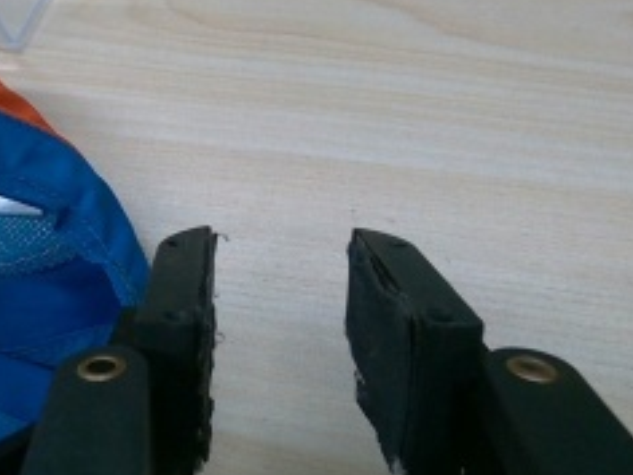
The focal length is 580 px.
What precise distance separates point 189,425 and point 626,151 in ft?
0.477

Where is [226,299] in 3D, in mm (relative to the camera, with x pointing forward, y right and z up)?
(151, -24, -16)

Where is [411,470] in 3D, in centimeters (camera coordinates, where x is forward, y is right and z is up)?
(8.1, 1.2, -3.1)

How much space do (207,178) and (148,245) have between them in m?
0.027

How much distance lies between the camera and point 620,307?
0.150 meters

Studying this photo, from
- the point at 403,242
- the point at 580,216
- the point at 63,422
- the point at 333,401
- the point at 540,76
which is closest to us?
the point at 63,422

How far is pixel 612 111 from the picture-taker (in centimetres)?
17.7

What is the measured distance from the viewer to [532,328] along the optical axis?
148 millimetres

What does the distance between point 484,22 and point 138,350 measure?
0.164 meters

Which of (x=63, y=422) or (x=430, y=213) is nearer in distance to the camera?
(x=63, y=422)

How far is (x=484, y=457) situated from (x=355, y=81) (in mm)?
133

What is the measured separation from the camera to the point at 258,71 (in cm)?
18.6

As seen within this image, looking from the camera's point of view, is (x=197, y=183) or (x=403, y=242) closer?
(x=403, y=242)

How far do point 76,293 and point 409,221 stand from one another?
3.50 inches

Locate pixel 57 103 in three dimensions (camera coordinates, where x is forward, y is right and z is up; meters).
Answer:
(0.182, -0.086, 0.045)

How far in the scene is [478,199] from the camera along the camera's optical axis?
164mm

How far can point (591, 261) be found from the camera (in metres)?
0.156

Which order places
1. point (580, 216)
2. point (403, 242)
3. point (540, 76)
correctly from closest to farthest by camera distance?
point (403, 242)
point (580, 216)
point (540, 76)

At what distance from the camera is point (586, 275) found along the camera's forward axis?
6.08 inches

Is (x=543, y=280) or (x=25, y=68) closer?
(x=543, y=280)

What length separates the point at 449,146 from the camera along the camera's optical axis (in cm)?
17.2

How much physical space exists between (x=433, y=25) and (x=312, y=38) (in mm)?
38

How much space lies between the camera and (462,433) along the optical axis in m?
0.079
